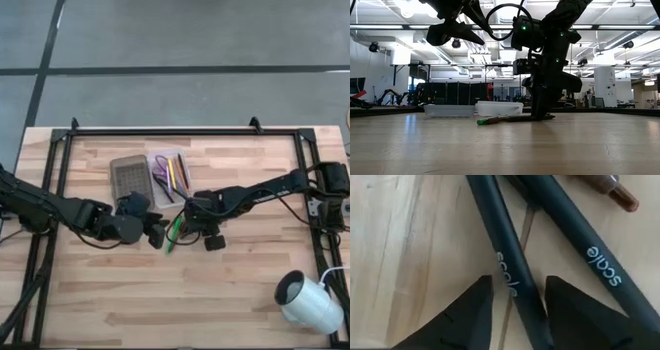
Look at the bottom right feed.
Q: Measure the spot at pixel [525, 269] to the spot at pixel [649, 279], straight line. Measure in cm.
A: 4.9 cm.
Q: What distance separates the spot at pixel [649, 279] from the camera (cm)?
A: 10.7 cm.
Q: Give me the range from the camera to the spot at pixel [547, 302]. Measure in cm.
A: 10.2 cm.
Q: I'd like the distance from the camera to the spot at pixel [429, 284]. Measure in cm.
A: 9.7 cm.
